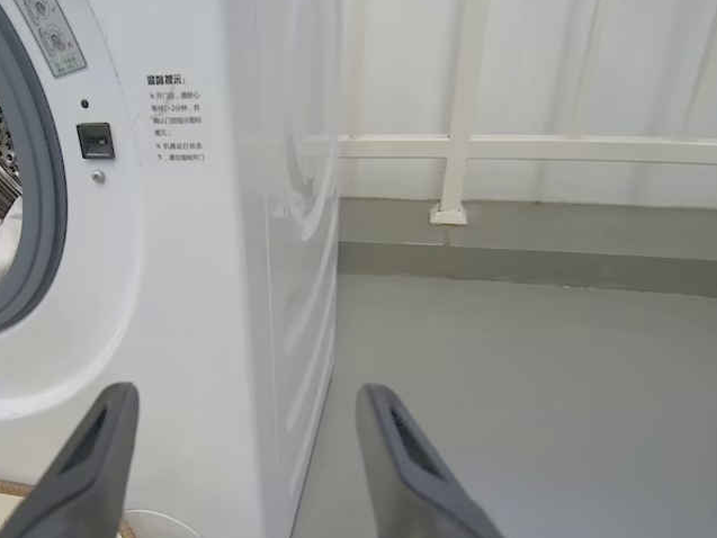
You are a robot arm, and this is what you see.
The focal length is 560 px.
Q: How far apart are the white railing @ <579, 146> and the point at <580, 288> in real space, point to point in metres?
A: 0.28 m.
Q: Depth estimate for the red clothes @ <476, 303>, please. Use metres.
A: Not in frame.
